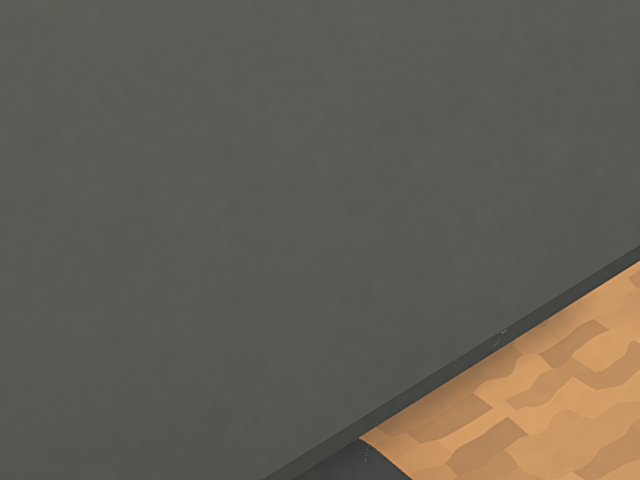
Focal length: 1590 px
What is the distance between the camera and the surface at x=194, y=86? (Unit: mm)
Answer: It's 447 millimeters away.
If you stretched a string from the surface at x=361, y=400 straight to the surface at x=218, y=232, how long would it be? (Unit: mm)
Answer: Around 131 millimeters.
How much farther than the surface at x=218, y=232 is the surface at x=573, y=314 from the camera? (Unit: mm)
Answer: Looks like 347 millimeters.
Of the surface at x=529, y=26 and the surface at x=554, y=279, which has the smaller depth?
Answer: The surface at x=529, y=26, it seems.
